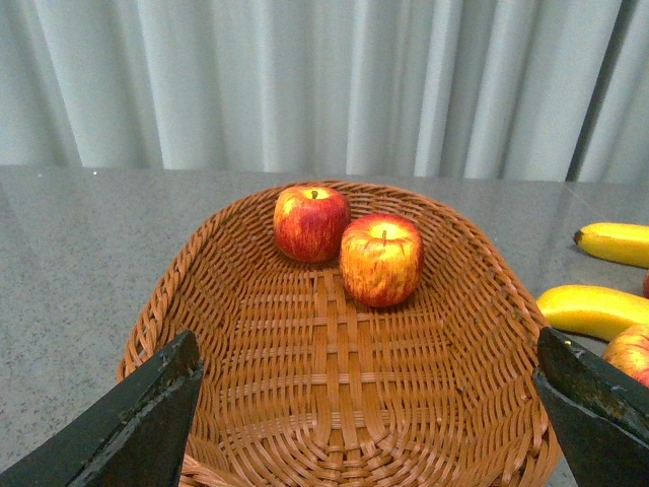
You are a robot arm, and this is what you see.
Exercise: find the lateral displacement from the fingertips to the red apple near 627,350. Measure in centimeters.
17.4 to the right
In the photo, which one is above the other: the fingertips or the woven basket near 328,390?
the fingertips
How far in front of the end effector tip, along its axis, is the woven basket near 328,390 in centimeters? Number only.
10.3
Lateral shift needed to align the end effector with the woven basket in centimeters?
0.6 to the left
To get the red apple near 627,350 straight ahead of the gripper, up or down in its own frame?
down
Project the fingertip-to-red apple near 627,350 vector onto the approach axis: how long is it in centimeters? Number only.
10.1
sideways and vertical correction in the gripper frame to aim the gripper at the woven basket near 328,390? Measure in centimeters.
0.6 to the left; 14.0 down
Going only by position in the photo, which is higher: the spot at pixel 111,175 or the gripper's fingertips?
the spot at pixel 111,175
